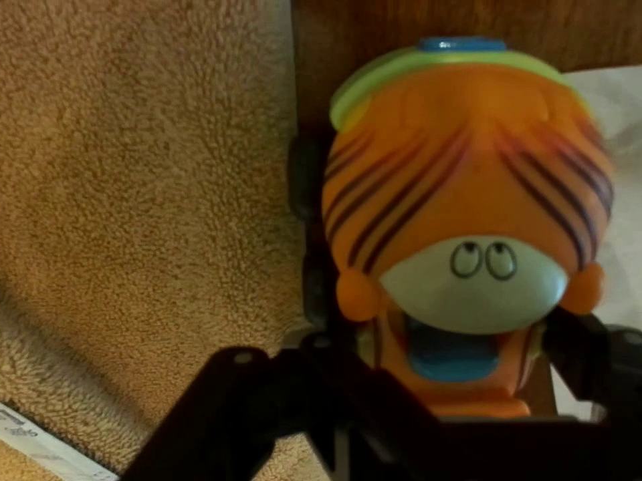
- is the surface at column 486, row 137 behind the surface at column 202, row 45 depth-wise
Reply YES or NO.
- NO
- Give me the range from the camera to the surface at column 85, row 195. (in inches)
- 6.8 in
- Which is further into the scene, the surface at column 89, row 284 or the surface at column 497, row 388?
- the surface at column 89, row 284
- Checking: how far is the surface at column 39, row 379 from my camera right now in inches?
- 7.4 in
